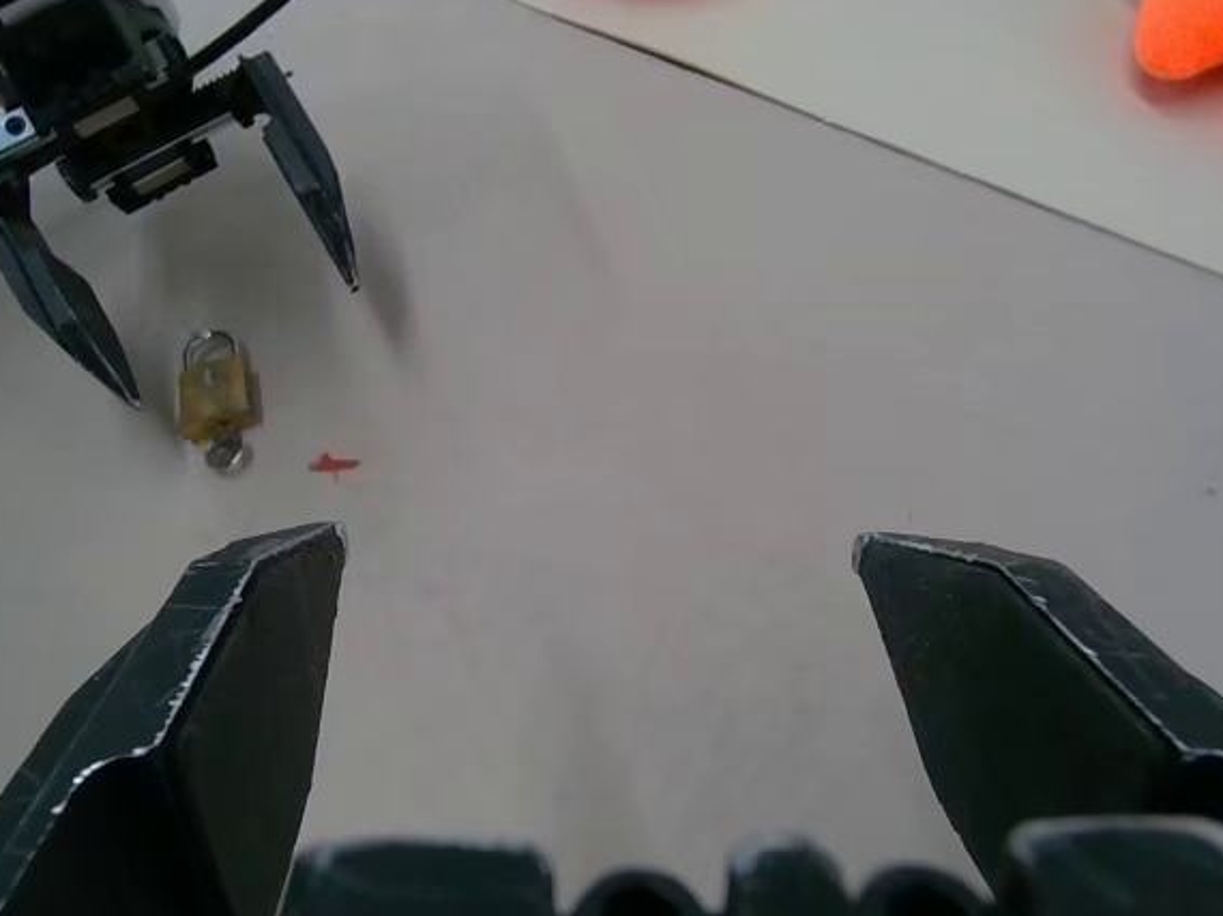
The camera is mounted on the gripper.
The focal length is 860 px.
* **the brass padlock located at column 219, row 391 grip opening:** 25 mm.
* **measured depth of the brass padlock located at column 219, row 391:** 263 mm.
